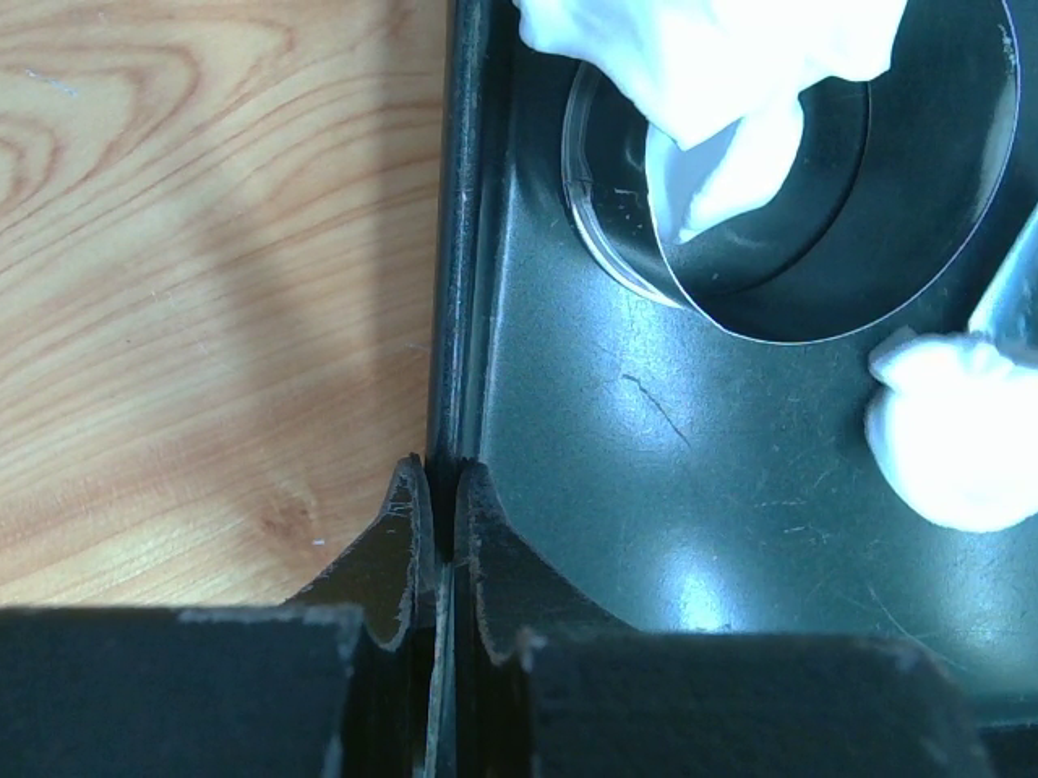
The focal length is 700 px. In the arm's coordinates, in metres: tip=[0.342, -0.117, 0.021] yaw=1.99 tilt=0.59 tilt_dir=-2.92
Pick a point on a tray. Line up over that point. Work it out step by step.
Tray: at (662, 433)
Going straight down, the gripper lands at: (439, 452)
Error right in the image ~ 0.055 m
Error up in the image ~ 0.002 m
Image right, in the arm's axes = (cos(yaw), sin(yaw)) = (cos(1.99), sin(1.99)) = (-0.407, 0.913)
Image up, in the arm's axes = (-sin(yaw), cos(yaw)) = (-0.913, -0.407)
Move = error right * image right + error up * image up = 0.055 * (-0.407, 0.913) + 0.002 * (-0.913, -0.407) = (-0.024, 0.049) m
Target = tip + move = (0.342, -0.117) + (-0.024, 0.049) = (0.318, -0.068) m
Length of the move = sqrt((-0.024)**2 + 0.049**2) = 0.055 m
Lined up to begin with (within 0.02 m)? 0.055 >= 0.02, so no
